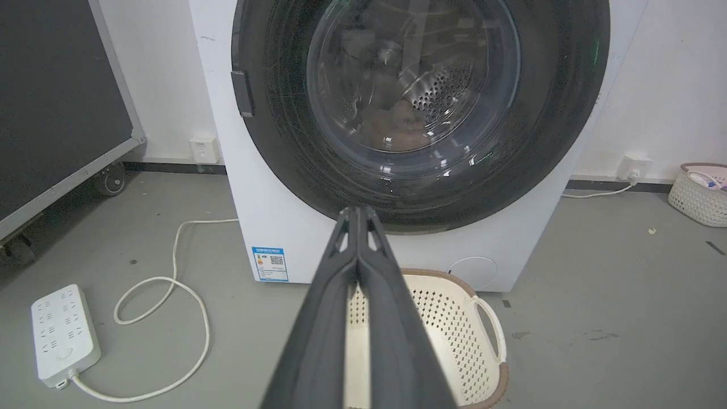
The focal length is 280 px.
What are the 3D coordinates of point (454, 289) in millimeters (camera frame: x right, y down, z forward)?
(177, 175, 530)

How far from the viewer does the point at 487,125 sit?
1.454 ft

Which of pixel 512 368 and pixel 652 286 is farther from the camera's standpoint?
pixel 652 286

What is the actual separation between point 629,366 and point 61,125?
1520 mm

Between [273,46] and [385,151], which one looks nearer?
[273,46]

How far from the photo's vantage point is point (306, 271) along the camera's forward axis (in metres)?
0.631

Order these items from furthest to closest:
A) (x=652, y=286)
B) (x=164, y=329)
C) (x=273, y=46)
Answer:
(x=652, y=286) > (x=164, y=329) > (x=273, y=46)

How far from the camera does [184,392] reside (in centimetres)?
48.6

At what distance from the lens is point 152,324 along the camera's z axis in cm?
59.2

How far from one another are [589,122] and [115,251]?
1.153 m

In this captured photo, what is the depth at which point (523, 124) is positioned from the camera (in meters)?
0.393

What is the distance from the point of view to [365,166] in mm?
488

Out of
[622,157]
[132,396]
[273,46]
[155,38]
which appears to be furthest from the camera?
[622,157]

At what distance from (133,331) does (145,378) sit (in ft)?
0.413

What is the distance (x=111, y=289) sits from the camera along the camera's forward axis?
66.4 cm

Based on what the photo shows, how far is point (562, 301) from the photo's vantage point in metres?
0.672

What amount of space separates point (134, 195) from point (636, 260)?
66.28 inches

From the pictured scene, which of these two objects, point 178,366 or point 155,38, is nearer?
point 178,366

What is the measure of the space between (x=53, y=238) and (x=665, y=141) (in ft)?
7.001

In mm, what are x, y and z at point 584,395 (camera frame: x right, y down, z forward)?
(419, 372, 498)

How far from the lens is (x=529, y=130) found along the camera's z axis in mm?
393

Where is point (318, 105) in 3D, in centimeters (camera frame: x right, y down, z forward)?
(-7.0, -14.9, 44.5)

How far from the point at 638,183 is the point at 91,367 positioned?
179.0cm
